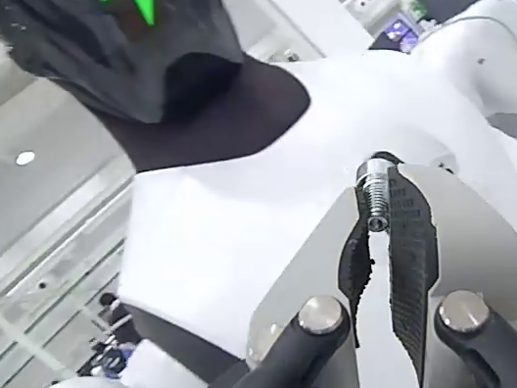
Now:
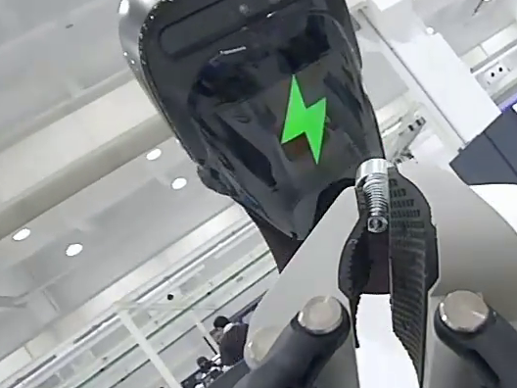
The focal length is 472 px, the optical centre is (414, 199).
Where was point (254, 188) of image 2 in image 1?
[81, 61]
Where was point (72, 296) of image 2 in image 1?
out of view
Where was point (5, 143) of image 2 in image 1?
out of view
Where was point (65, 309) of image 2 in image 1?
out of view
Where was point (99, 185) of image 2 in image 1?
out of view
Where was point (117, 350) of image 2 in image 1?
out of view
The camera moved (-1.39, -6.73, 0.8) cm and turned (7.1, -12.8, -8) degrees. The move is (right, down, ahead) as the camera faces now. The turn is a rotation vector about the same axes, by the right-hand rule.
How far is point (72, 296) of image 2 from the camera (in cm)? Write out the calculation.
In image 1: out of view, so can't triangulate
Depth ≈ 596.5 cm
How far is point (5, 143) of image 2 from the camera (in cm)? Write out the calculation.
In image 1: out of view, so can't triangulate
Depth ≈ 435.0 cm
